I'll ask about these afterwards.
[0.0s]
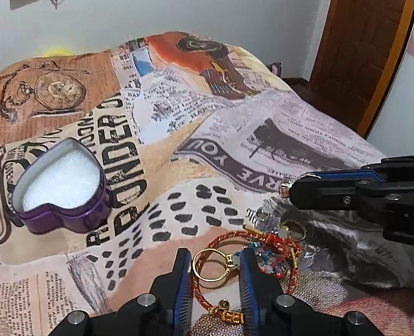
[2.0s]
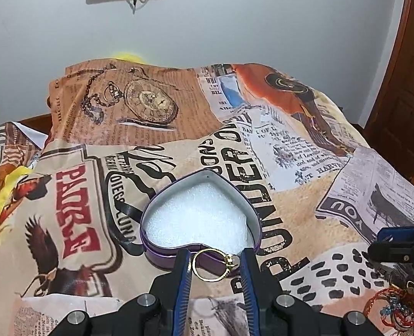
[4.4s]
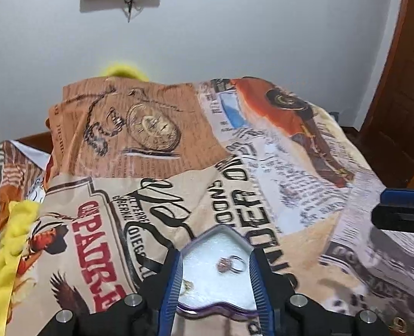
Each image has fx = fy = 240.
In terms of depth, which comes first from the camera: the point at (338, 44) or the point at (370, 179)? the point at (370, 179)
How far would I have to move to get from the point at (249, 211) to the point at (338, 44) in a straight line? 178.1 cm
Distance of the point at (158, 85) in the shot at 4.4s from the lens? 65.4 cm
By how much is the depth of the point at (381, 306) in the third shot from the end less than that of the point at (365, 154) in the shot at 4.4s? 173.7 cm
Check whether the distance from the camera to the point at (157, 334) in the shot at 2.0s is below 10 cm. yep
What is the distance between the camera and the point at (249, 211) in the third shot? 30.2 cm
